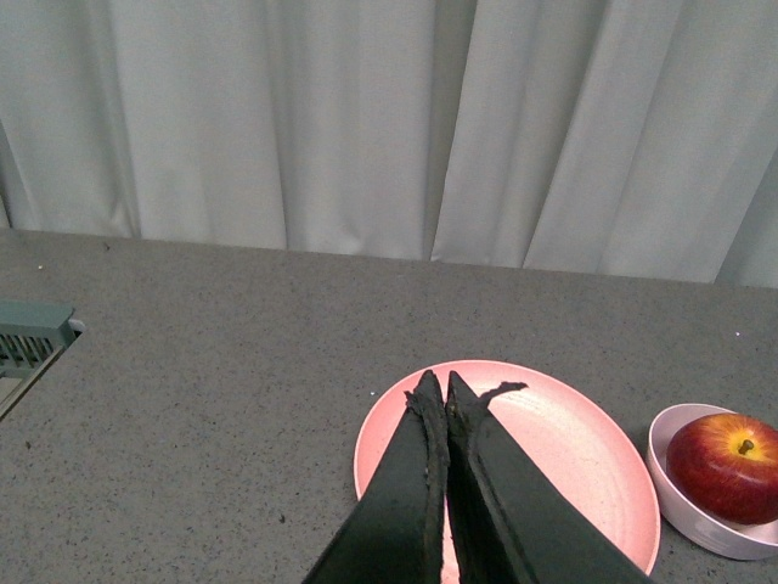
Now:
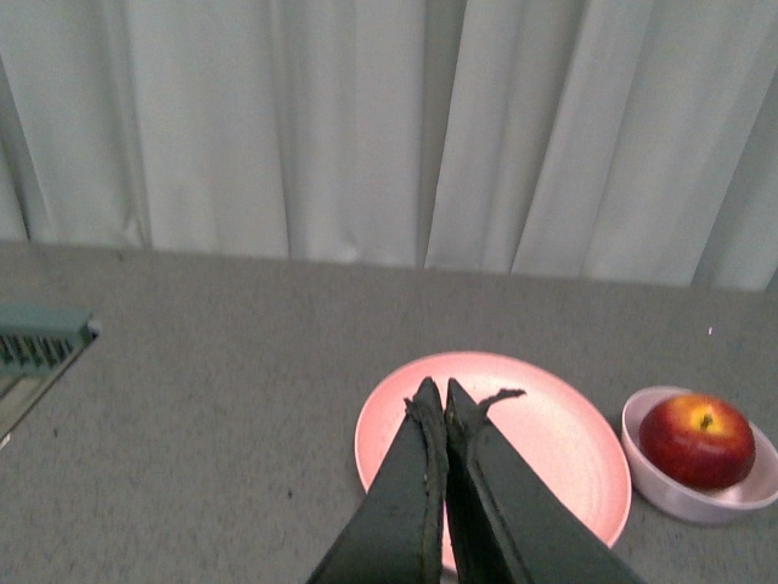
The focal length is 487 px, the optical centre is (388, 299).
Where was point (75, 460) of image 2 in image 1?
[49, 477]
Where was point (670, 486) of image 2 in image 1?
[702, 516]
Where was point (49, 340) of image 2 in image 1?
[28, 337]
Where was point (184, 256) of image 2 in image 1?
[175, 246]
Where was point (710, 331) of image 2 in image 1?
[738, 334]
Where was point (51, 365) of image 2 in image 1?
[31, 364]
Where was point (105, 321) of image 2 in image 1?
[87, 319]
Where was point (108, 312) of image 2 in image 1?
[92, 308]
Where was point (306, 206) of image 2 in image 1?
[305, 194]
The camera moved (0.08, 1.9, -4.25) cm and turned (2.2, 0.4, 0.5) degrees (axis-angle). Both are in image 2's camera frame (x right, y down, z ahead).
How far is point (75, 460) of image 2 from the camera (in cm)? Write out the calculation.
Same point in image 1: (49, 477)
Lens distortion: small
Without the rotation = (49, 477) rotated by (-2.2, -0.4, -0.5) degrees = (40, 503)
Disparity in y = 503 - 460 = 43 px
Pixels from centre = 503 - 299 = 204 px
Depth = (focal length * move down - pixels from centre * move ahead) / disparity = (487 * 1.9 - 204 * (-4.25)) / 43 = (925.3 - (-867)) / 43 = 1792.3 / 43 = 41.7 cm
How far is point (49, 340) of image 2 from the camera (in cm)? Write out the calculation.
Same point in image 1: (28, 337)
Lens distortion: small
Without the rotation = (28, 337) rotated by (-2.2, -0.4, -0.5) degrees = (22, 359)
Disparity in x = 22 - 49 = -27 px
Pixels from centre = 22 - 388 = -366 px
Depth = (focal length * move right - pixels from centre * move ahead) / disparity = (487 * 0.08 - (-366) * (-4.25)) / (-27) = (38.96 - 1555.5) / (-27) = -1516.54 / (-27) = 56.2 cm
